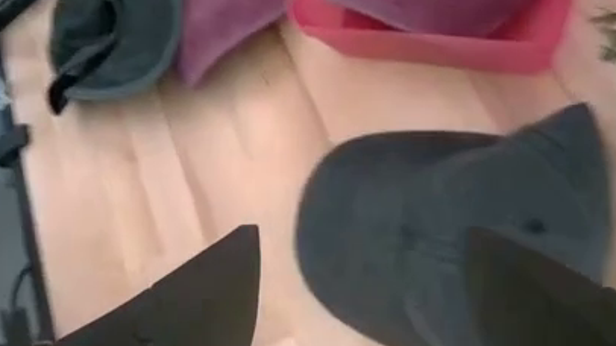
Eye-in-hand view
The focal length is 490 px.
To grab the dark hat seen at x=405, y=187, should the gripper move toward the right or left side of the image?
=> right
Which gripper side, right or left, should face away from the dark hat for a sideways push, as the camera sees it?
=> left
